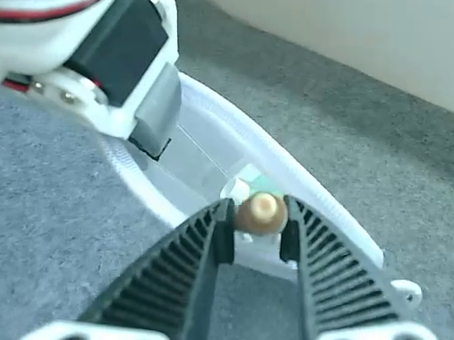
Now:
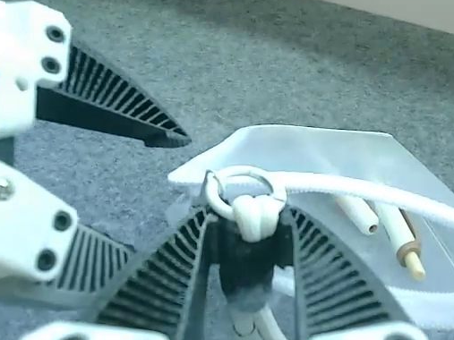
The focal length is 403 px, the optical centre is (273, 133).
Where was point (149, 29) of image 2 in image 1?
[287, 124]
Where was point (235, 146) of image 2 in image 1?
hidden
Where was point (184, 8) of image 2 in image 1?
[324, 107]
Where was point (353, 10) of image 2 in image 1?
out of view
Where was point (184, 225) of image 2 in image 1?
on the gripper
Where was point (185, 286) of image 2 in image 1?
on the gripper
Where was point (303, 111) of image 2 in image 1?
[451, 265]
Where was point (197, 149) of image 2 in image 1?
hidden
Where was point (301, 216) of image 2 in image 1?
on the gripper
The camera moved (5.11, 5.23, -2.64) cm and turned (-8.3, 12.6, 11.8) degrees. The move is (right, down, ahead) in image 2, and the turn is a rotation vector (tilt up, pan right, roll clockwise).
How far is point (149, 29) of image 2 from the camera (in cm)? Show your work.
In image 1: (287, 124)
Lens distortion: small
Without the rotation = (287, 124) rotated by (8.3, -12.6, -11.8) degrees = (189, 71)
Parallax in y = 71 - 29 = 42 px
Pixels from centre = 71 - 133 = -62 px
Depth = (focal length · move down - pixels from centre · move ahead) / parallax = (403 · 5.23 - (-62) · (-2.64)) / 42 = (2107.69 - 163.68) / 42 = 1944.01 / 42 = 46.3 cm
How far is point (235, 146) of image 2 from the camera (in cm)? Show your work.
In image 1: hidden, so can't triangulate
Depth by eye ≈ 32.9 cm
